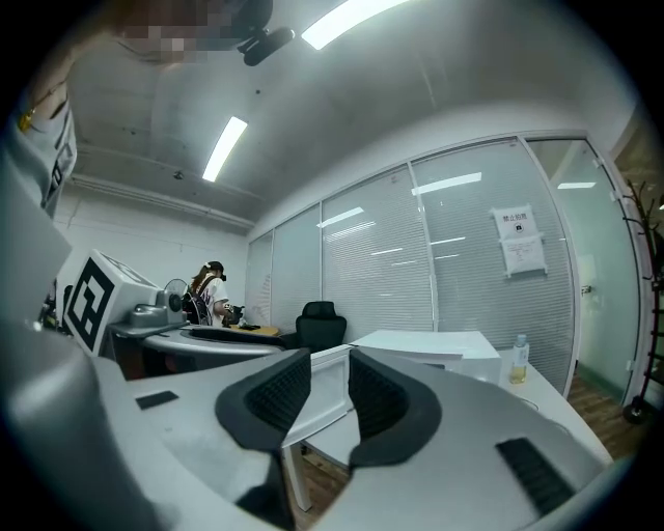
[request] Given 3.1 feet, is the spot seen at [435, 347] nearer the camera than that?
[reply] Yes
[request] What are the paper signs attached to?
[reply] The glass partition wall.
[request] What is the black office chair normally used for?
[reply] It is normally used for sitting on, such as while working at a desk.
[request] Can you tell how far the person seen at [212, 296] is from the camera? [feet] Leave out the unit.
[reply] 3
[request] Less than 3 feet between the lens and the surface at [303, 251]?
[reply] No
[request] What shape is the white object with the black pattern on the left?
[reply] It is shaped like a cube.
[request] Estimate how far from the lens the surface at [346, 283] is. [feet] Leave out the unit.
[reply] 5
